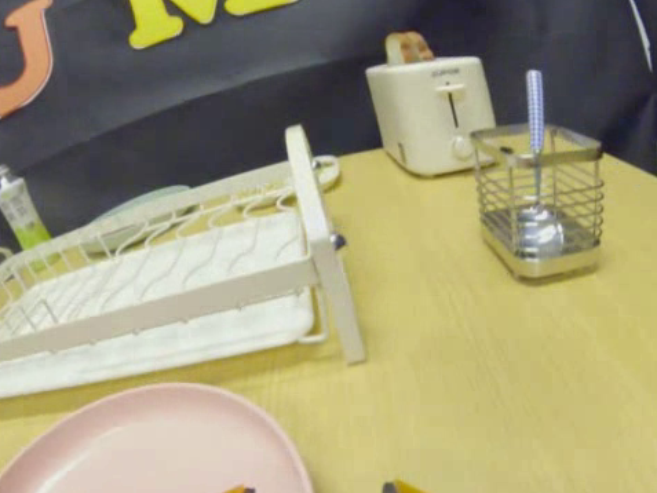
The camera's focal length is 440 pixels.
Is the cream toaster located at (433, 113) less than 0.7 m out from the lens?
Yes.
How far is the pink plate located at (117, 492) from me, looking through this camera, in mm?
175
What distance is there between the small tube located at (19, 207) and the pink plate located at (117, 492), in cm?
61.5
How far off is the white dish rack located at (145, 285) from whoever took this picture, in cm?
41.1
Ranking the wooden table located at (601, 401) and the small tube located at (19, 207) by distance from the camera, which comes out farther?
small tube
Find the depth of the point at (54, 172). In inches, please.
31.5
